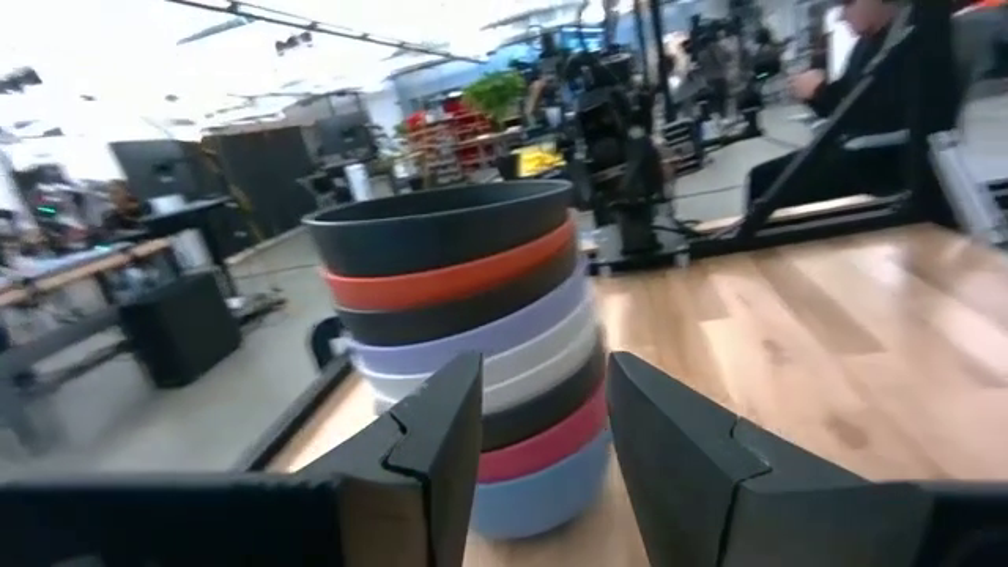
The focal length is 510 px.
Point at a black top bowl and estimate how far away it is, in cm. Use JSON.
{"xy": [426, 230], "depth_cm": 22.7}
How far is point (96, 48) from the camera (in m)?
4.045
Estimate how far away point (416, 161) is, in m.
5.385
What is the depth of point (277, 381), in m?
3.029
